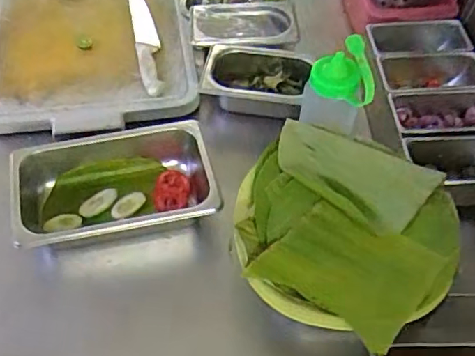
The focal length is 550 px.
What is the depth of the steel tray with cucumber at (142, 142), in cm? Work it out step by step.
Edge pixels: (9, 201), (212, 166)
Actual size ≈ 27.8 cm
Size in pixels = √((212 − 9)² + (201 − 166)²) = 206 px
Distance = focal length × actual size / size in pixels = 550 × 27.8 / 206 = 74.2 cm
